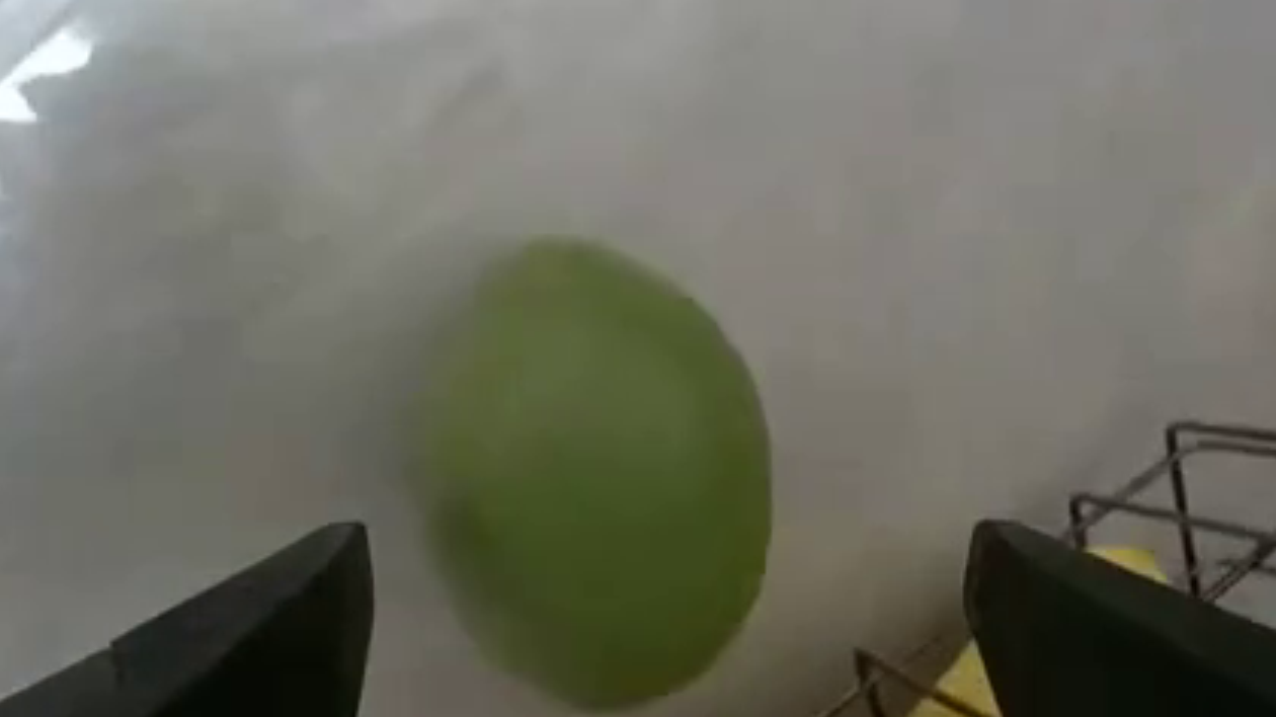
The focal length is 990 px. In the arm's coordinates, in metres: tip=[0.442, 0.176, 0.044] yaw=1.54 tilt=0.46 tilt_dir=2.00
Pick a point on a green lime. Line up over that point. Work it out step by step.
Green lime: at (596, 469)
Where the gripper would land: (594, 526)
Offset right in the picture ~ 0.001 m
Offset up in the picture ~ 0.008 m
Picture right, in the arm's axes = (cos(yaw), sin(yaw)) = (cos(1.54), sin(1.54)) = (0.031, 1.000)
Picture up, in the arm's axes = (-sin(yaw), cos(yaw)) = (-1.000, 0.031)
Move = offset right * picture right + offset up * picture up = 0.001 * (0.031, 1.000) + 0.008 * (-1.000, 0.031) = (-0.008, 0.001) m
Goal = tip + move = (0.442, 0.176) + (-0.008, 0.001) = (0.434, 0.177) m
Distance to move = sqrt((-0.008)**2 + 0.001**2) = 0.008 m
Lined up already (within 0.02 m)? 0.008 < 0.02, so yes
